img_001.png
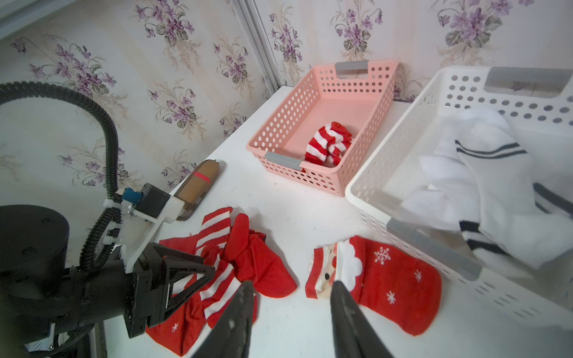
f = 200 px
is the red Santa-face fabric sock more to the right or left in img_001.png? right
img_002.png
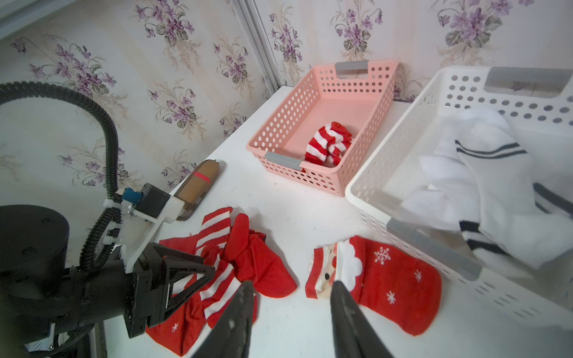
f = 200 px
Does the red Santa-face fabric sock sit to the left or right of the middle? right
